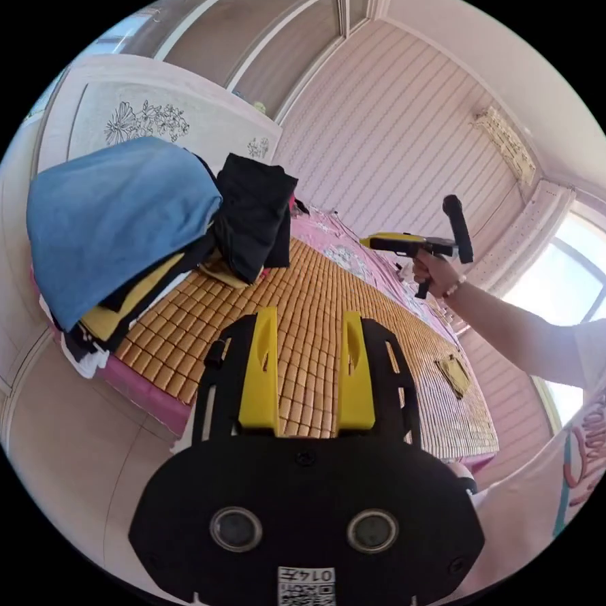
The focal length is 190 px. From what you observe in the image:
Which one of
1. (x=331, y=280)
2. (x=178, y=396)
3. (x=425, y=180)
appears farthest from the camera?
(x=425, y=180)

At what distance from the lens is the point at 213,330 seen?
1.123 ft

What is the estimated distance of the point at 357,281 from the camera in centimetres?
89.4

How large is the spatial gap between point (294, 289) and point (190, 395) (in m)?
0.402

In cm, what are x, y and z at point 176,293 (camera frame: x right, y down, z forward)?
(-26.5, -2.0, 35.2)

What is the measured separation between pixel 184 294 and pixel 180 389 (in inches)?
7.91

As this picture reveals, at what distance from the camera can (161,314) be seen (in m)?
0.305

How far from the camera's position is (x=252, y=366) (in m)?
0.079

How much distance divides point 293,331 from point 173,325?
25.5 centimetres

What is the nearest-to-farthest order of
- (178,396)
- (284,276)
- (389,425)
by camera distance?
(389,425) < (178,396) < (284,276)

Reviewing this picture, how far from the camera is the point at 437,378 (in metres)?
0.645

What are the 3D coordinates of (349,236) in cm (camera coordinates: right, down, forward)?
(37.2, -53.8, 147.1)

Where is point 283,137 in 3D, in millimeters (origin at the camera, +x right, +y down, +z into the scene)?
(-198, -1503, 1362)

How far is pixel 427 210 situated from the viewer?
4.828 ft

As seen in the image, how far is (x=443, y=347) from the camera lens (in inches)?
36.40

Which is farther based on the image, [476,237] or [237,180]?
[476,237]

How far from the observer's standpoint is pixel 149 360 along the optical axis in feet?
0.795

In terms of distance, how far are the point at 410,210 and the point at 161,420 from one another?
2.076 m

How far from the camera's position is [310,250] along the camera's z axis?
33.65 inches

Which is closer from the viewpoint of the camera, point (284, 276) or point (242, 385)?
point (242, 385)

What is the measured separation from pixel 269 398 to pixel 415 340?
2.907ft

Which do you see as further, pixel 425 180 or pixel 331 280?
pixel 425 180

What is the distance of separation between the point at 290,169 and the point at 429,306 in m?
1.724
